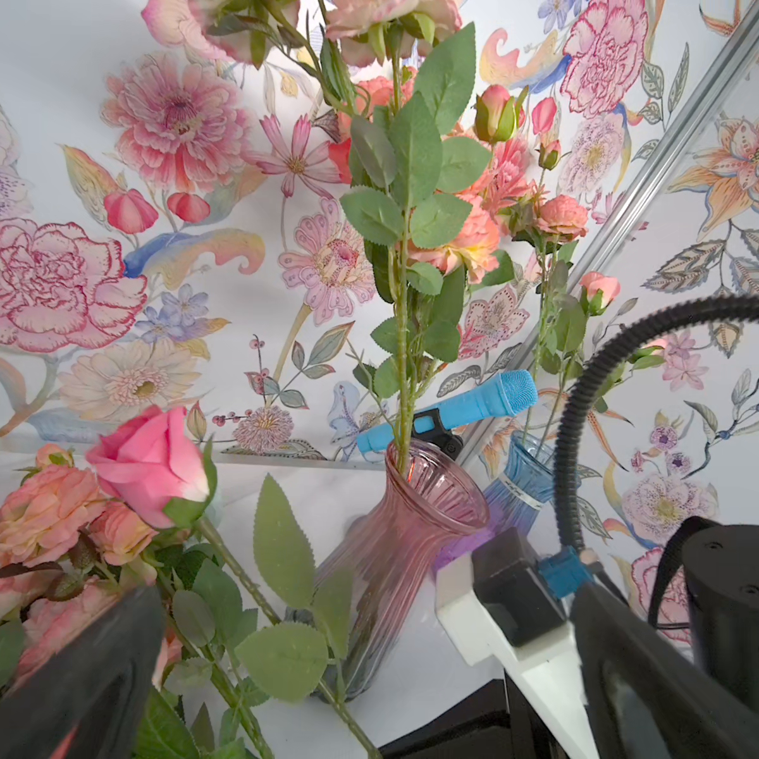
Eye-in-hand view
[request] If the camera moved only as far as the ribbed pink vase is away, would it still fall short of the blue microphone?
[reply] yes
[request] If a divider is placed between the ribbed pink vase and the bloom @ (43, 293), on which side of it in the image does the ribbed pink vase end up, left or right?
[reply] right
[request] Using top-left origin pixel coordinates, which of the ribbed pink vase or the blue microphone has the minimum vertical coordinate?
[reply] the blue microphone
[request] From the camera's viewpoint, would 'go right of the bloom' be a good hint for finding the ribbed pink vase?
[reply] yes
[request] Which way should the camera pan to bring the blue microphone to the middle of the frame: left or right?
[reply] right
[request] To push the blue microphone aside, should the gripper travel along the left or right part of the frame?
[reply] right
